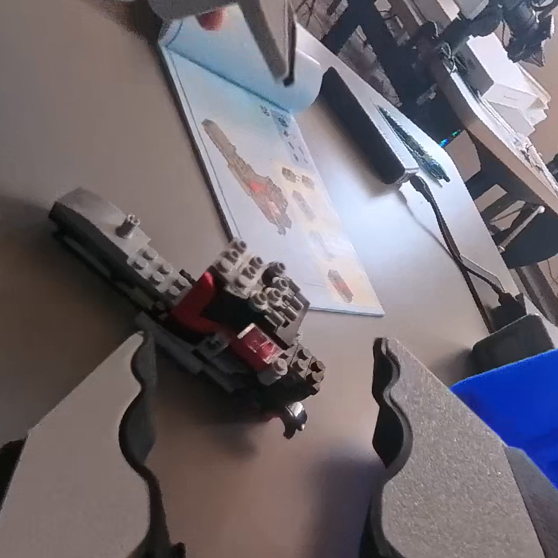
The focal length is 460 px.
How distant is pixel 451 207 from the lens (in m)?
0.635

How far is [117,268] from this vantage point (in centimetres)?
18.2

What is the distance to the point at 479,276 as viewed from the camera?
1.689 ft

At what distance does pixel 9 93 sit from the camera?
0.219 meters

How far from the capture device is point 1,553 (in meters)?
0.060

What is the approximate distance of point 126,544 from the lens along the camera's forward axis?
0.062 metres

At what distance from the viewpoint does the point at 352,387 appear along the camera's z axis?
0.838 feet
